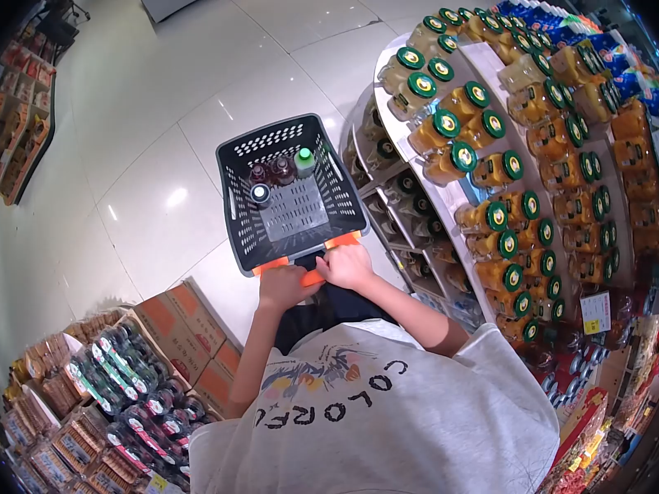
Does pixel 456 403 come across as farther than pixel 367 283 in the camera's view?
No

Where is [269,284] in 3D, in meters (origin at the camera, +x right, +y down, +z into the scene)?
(-0.102, 0.064, 0.422)

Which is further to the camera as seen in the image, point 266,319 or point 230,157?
point 230,157

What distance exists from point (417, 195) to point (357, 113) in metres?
0.43

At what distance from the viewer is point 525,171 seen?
47.7cm

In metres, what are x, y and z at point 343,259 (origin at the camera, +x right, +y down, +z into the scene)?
(0.025, 0.021, 0.445)

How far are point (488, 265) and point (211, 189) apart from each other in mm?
1393

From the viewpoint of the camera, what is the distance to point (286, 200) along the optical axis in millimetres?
1231

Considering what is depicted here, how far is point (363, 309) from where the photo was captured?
475mm

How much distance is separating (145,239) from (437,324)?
1.56 m

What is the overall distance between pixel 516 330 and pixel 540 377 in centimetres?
19.7

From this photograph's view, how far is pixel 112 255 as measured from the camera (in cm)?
118.5

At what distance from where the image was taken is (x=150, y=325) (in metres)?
0.75

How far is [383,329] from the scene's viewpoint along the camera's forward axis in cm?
37.8

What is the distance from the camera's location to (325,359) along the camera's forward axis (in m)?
0.32

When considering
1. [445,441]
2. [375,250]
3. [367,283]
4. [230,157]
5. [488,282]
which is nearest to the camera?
[445,441]

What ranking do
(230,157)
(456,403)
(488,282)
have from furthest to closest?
(230,157) > (488,282) > (456,403)

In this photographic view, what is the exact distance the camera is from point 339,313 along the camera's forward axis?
18.72 inches

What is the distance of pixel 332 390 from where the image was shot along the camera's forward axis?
23.1 cm

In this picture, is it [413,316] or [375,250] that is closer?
[413,316]

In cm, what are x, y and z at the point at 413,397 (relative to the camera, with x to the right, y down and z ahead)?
(7.6, 13.6, 19.1)

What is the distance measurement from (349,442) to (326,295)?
385 millimetres

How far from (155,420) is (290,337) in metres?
0.69
